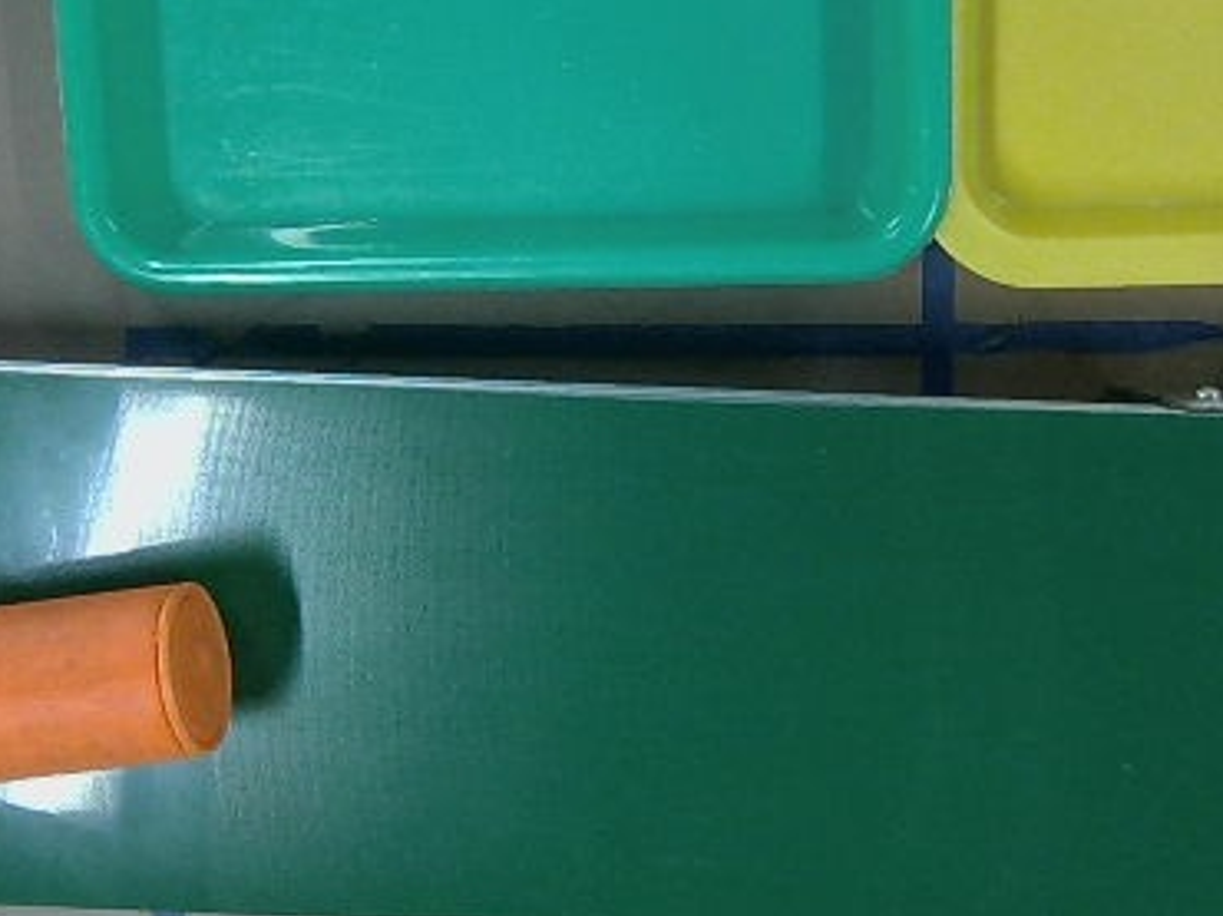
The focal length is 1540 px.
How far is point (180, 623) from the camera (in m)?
0.395
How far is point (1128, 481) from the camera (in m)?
0.408
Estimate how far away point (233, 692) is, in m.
0.418
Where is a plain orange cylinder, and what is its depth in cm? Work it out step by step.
Location: (100, 679)
Edge pixels: (31, 602), (53, 772)
Span in pixels = √((53 - 31)² + (772 - 602)²) = 171 px
Actual span ≈ 4.4 cm
Distance = focal length × actual span / span in pixels = 1540 × 4.4 / 171 = 39.6 cm
